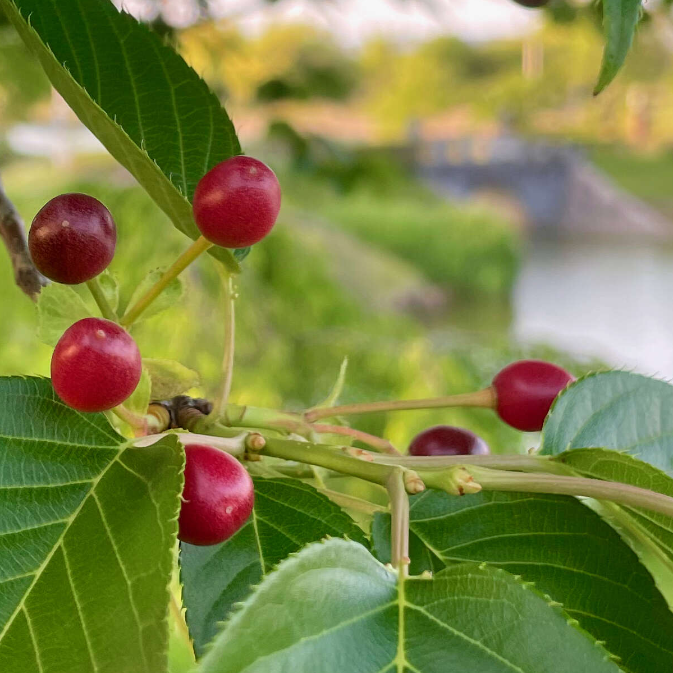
How far from the red cherry seen at (95, 365) is the ripe cherry seen at (214, 495), in cm? No need to be exact. Just the number.
Answer:
2
Can you see whether the surface at (620, 426) or the cluster of cherries seen at (115, 349) is farther from the camera?
Answer:
surface at (620, 426)
From the camera, how far is the ripe cherry seen at (214, 495), in cm? No need to be exact. Just the number.
Answer:
15
